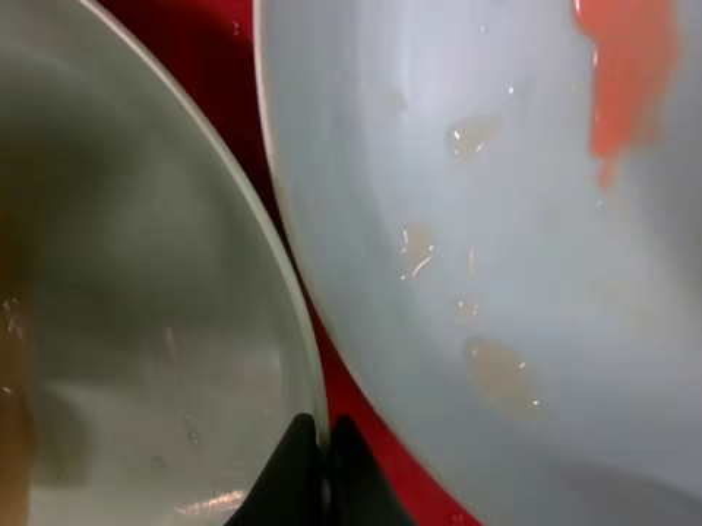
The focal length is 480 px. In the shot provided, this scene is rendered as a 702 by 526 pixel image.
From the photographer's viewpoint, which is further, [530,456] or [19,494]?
[19,494]

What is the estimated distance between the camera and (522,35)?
0.256 feet

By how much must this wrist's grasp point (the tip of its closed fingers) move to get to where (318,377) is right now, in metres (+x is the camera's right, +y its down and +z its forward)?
(-0.001, -0.011, 0.004)

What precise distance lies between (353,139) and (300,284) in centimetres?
3.0

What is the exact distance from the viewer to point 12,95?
9.0 cm

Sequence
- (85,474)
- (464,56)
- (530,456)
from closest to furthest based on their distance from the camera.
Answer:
(464,56)
(530,456)
(85,474)

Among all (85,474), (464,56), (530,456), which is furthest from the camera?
(85,474)

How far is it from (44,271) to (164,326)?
0.032 meters

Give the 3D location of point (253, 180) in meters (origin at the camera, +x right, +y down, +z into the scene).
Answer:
(-0.019, -0.016, 0.092)

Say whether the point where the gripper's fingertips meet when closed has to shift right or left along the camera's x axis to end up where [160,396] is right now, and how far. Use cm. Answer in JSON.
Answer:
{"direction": "left", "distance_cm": 3.9}

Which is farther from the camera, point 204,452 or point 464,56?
point 204,452

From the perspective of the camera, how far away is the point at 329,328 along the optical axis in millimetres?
97

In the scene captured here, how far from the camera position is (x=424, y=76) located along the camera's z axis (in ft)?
0.268

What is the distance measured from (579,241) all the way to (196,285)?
76 millimetres

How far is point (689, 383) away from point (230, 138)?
100 mm

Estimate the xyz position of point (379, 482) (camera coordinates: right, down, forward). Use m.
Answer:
(0.004, 0.030, 0.066)

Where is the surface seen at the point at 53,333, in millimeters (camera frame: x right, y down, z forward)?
(-72, 17, 109)

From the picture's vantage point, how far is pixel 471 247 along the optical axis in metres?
0.092

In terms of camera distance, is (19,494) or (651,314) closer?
(651,314)

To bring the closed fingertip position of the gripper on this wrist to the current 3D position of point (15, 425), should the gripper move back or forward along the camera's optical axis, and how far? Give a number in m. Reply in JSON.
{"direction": "forward", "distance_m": 0.023}

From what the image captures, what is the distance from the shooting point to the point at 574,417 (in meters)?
0.098

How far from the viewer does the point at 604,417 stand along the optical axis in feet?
0.318

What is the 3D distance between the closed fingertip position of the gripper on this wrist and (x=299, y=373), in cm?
1.4

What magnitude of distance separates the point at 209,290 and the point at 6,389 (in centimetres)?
6.5

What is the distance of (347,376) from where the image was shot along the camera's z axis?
103mm

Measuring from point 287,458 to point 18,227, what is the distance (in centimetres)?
8.2

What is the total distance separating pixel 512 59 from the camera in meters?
0.079
